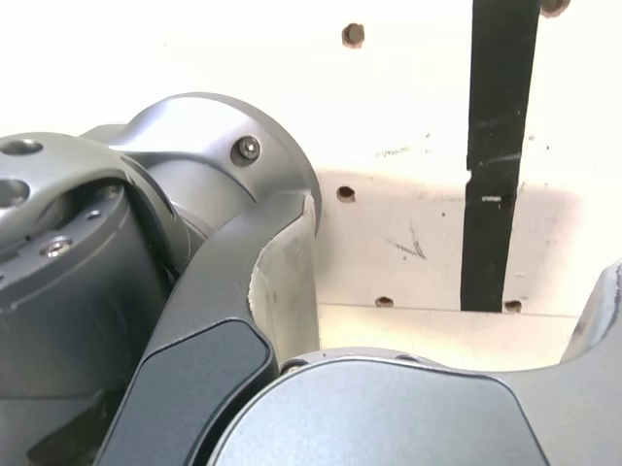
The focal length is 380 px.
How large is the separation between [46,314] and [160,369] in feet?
0.081

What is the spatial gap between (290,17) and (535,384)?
13.9 centimetres

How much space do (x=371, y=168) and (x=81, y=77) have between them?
0.464ft

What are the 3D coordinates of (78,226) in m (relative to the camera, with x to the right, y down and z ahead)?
(-0.047, -0.001, 0.077)

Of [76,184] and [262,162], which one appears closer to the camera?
[76,184]

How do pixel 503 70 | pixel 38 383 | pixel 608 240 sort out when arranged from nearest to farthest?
pixel 38 383
pixel 503 70
pixel 608 240

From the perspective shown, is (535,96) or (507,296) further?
(507,296)

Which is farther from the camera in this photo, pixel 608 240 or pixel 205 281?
pixel 608 240

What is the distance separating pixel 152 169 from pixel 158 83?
0.145 feet

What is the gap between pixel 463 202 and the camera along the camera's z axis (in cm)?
16.7

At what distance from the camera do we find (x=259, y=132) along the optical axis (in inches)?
6.21

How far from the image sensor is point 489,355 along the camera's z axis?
0.217 meters

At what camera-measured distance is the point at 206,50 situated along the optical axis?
0.155 metres

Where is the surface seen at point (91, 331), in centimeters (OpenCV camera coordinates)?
(-4.6, 2.1, 8.0)

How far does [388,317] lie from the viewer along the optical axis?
0.219m

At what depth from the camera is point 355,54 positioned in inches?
5.62

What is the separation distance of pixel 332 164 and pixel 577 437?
0.448 feet

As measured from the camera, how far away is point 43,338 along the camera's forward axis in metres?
0.071

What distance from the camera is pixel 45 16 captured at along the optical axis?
162mm

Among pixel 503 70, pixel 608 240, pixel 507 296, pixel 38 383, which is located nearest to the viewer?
pixel 38 383

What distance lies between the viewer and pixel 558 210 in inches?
6.23

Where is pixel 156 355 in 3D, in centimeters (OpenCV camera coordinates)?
(-2.8, 2.3, 7.1)

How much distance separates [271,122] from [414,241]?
0.087 metres
